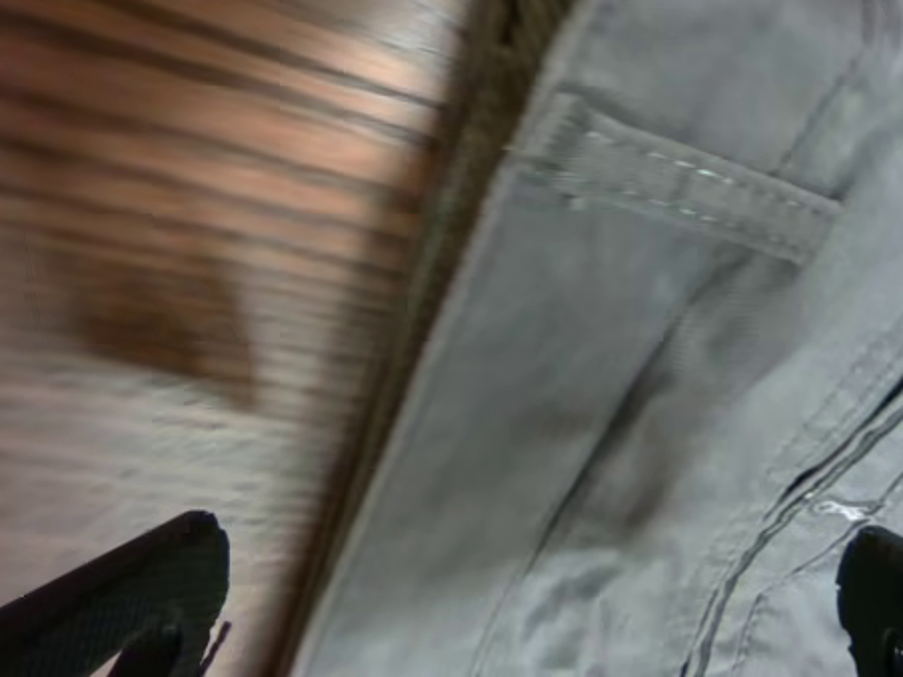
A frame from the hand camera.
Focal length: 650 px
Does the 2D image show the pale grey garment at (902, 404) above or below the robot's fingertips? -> above
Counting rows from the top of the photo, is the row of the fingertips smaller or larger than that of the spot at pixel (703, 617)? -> smaller
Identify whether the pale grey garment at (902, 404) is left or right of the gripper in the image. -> right
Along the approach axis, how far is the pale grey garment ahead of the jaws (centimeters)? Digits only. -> 4.5
